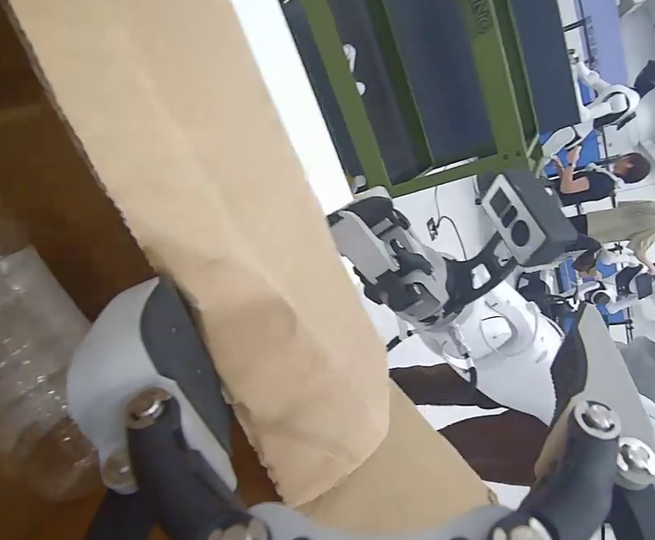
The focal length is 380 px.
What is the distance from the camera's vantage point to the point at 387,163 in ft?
3.42

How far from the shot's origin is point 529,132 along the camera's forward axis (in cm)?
99.0

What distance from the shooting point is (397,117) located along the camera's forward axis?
1.15 meters

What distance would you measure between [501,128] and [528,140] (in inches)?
10.79

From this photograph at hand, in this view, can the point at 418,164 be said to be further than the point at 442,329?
Yes

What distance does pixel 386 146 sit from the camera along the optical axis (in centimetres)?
105.5

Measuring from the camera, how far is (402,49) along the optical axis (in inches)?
48.05

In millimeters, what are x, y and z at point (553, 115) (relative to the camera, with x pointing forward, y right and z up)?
(1150, 724, 505)

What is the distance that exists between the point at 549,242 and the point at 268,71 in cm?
36.3

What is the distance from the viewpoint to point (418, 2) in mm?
1190

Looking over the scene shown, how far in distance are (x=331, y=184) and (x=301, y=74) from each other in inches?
5.47

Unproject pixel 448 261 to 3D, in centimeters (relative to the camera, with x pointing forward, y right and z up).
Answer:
(32.4, 10.5, 0.8)

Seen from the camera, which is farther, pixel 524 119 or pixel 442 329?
pixel 524 119

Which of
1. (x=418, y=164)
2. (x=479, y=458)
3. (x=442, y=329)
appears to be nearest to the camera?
(x=442, y=329)

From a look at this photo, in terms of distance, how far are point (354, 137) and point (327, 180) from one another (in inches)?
18.68

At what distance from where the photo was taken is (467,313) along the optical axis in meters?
0.34

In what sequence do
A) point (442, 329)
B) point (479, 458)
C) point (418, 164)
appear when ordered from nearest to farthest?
point (442, 329) < point (479, 458) < point (418, 164)

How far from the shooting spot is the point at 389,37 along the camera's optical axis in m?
1.12

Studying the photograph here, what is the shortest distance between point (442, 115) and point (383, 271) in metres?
1.17

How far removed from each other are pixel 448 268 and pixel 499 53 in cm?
59.9

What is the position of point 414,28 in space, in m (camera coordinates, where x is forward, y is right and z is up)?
(1.208, 0.276, 0.775)

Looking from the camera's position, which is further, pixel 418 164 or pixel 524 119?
pixel 418 164

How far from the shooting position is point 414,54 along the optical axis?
121.8 centimetres
